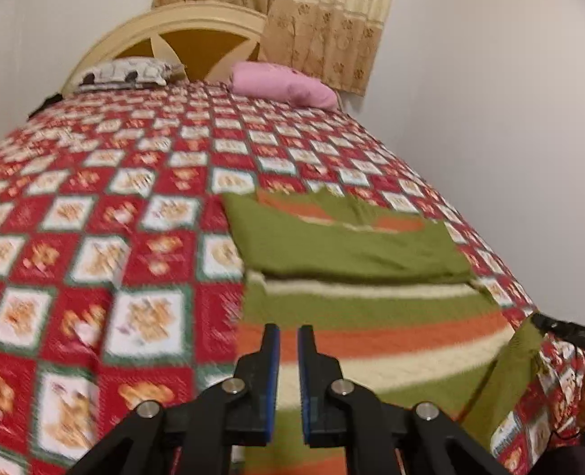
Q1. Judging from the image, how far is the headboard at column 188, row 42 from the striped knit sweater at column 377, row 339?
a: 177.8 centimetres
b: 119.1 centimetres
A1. a

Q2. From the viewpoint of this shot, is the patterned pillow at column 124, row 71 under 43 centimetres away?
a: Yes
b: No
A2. b

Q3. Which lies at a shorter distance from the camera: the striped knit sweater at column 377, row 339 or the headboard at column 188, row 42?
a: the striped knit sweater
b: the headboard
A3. a

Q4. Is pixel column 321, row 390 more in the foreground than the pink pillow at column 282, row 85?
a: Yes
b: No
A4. a

